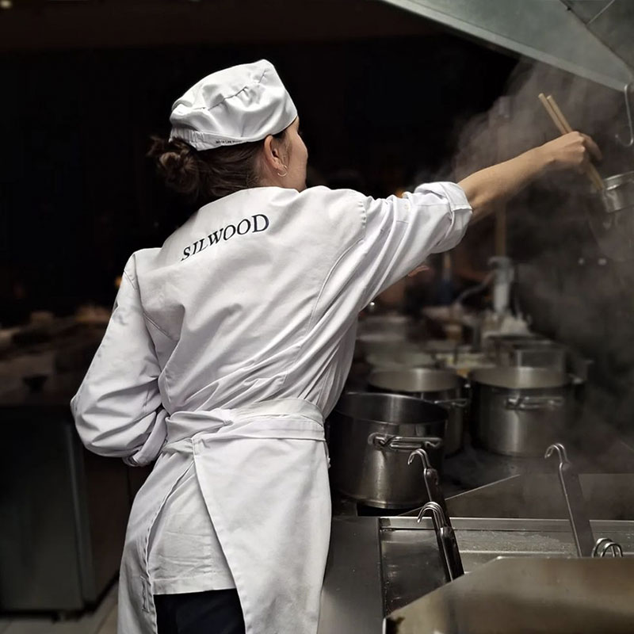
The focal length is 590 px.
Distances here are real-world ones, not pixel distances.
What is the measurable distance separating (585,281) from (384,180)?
5.85ft

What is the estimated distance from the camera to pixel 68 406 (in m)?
2.22

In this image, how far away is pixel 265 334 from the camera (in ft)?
3.08

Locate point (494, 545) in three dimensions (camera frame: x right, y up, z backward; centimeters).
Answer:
(35, -45, -117)

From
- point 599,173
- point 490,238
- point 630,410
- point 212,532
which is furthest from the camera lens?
point 490,238

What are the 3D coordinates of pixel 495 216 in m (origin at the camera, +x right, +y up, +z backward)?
(0.99, 0.56, -3.27)

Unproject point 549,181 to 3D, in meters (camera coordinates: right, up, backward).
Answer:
(0.60, 0.35, -1.51)

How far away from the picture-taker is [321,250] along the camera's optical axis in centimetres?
94

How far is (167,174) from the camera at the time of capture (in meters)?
1.04

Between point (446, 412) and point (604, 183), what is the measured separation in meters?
0.58

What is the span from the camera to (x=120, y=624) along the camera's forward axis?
102 centimetres

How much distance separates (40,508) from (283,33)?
2.78 metres

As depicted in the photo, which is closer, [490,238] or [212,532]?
[212,532]

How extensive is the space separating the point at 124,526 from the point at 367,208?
2174mm

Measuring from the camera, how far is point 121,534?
8.46 feet

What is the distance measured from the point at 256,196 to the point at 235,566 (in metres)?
0.58

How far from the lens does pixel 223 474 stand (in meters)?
0.92

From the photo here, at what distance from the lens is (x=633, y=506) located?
1.26 metres

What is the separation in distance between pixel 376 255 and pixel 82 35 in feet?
10.8

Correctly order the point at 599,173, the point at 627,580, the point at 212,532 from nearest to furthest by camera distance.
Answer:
the point at 627,580, the point at 212,532, the point at 599,173

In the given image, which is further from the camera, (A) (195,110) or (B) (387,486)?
(B) (387,486)

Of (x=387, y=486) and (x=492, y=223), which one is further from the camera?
(x=492, y=223)

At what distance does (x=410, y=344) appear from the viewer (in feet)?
9.39
